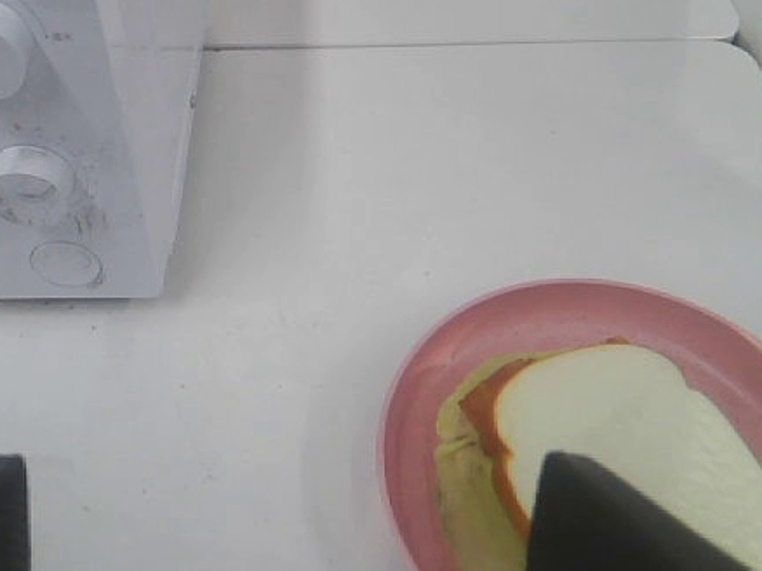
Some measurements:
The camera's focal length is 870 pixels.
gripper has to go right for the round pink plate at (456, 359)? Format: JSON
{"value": true}
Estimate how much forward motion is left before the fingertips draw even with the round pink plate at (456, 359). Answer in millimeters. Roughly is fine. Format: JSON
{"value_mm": 296}
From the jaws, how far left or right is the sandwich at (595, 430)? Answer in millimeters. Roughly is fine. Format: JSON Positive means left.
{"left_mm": -137}
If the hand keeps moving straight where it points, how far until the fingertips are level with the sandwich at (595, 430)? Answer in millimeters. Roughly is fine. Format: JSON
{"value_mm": 220}
